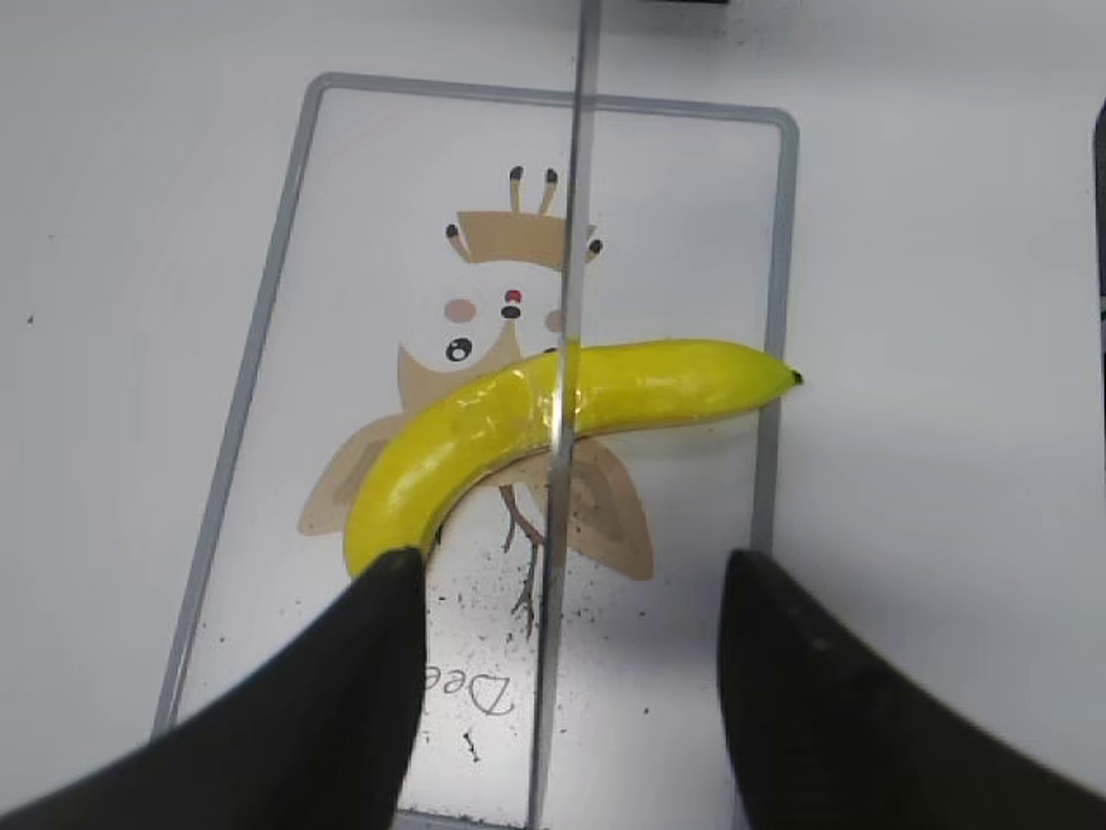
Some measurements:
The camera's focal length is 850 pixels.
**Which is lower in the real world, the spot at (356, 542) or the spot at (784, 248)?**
The spot at (784, 248)

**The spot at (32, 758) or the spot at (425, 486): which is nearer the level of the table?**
The spot at (32, 758)

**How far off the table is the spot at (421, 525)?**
3.1cm

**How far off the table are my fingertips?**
21.5cm

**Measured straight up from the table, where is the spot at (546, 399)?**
3.5cm

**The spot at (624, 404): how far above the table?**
3.3cm

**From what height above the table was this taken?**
33.9cm

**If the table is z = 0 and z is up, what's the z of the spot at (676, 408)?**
3.2cm

